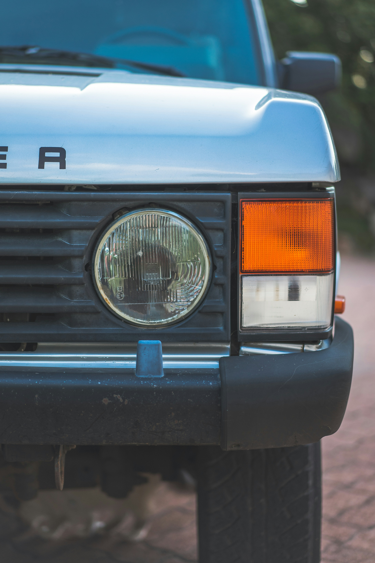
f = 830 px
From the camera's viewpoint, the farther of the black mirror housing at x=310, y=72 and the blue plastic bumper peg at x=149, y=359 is the black mirror housing.
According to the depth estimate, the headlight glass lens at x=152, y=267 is 1.25 metres from the camera.
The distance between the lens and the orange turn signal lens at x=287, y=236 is 1.26 metres.
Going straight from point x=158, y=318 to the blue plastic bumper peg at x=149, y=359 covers 0.07 metres.
